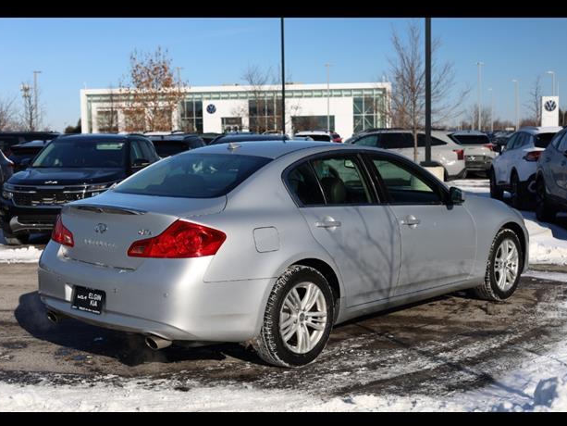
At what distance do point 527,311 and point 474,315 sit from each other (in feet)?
1.77

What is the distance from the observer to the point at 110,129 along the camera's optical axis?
198 ft

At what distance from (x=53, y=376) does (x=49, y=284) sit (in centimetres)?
68

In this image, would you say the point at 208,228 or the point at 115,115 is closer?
the point at 208,228

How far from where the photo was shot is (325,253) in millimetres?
5608

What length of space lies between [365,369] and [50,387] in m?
2.15

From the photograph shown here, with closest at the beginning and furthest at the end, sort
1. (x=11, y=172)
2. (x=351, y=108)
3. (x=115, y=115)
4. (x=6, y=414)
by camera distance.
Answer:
(x=6, y=414) → (x=11, y=172) → (x=115, y=115) → (x=351, y=108)

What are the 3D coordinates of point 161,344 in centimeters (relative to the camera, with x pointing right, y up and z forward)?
(-79, -85, 500)

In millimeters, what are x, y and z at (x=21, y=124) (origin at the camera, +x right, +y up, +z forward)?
(-17143, 5785, 50389)

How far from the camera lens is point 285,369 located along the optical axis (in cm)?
543

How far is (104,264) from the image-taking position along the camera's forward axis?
5247 millimetres

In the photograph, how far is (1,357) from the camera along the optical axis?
5861 mm

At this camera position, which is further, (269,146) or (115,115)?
(115,115)

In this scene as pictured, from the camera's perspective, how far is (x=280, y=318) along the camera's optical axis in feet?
17.3

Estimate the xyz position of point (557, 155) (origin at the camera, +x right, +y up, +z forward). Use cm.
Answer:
(454, 96, 1273)

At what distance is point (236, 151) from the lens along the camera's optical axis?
623 cm

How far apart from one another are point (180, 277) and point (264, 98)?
5313 centimetres

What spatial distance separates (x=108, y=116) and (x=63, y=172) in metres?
53.0

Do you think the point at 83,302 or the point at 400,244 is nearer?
the point at 83,302

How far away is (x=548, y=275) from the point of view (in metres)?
9.03

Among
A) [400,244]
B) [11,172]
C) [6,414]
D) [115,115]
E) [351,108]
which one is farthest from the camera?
[351,108]

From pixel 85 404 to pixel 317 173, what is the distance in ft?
8.20

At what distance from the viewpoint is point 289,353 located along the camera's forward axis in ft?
17.6
